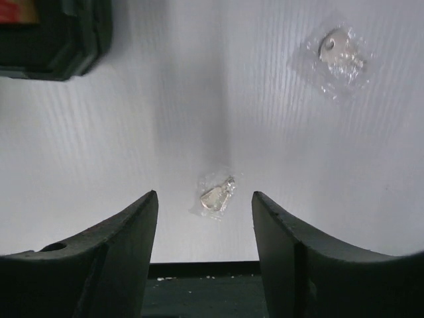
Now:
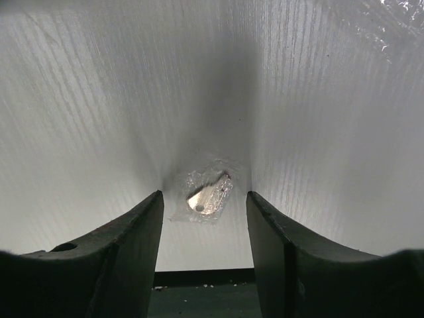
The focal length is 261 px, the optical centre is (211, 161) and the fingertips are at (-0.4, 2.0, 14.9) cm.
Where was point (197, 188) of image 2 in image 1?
[209, 188]
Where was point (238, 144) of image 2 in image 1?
[240, 156]
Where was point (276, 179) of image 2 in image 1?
[267, 184]
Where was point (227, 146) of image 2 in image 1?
[232, 158]
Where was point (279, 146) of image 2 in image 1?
[269, 159]
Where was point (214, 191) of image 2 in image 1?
[221, 192]
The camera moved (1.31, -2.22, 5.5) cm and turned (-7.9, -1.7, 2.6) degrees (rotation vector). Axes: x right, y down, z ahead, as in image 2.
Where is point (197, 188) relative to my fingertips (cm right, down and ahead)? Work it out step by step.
Same point in image 1: (209, 188)
Lens distortion: small
Corrected for the turn = (209, 188) rotated by (7.9, 1.7, -2.6) degrees = (217, 152)
Disparity in y = 152 - 188 = -36 px
Pixels from centre = 152 - 161 = -9 px
Depth = (focal length × move down - pixels from centre × move ahead) / disparity = (261 × (-2.22) - (-9) × 5.5) / (-36) = (-579.42 - (-49.5)) / (-36) = -529.92 / (-36) = 14.7 cm
Right of the camera = (x - centre x) × depth / focal length = (197 - 211) × 14.7 / 261 = -0.8 cm
Down from the camera = (y - centre y) × depth / focal length = (188 - 161) × 14.7 / 261 = 1.5 cm
From the fingertips = (right, down, depth) - fingertips = (-0.8, 1.5, 14.7) - (-0.4, 2.0, 14.9) = (-0.4, -0.5, -0.2) cm
Is that point where the fingertips would close? yes
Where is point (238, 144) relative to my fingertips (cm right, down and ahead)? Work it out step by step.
Same point in image 1: (240, 156)
Lens distortion: small
Corrected for the turn = (240, 156) rotated by (7.9, 1.7, -2.6) degrees = (247, 118)
Disparity in y = 118 - 144 = -26 px
Pixels from centre = 118 - 161 = -43 px
Depth = (focal length × move down - pixels from centre × move ahead) / disparity = (261 × (-2.22) - (-43) × 5.5) / (-26) = (-579.42 - (-236.5)) / (-26) = -342.92 / (-26) = 13.2 cm
Right of the camera = (x - centre x) × depth / focal length = (238 - 211) × 13.2 / 261 = 1.4 cm
Down from the camera = (y - centre y) × depth / focal length = (144 - 161) × 13.2 / 261 = -0.9 cm
From the fingertips = (right, down, depth) - fingertips = (1.4, -0.9, 13.2) - (-0.4, 2.0, 14.9) = (1.8, -2.9, -1.7) cm
Is that point where the fingertips would close? no
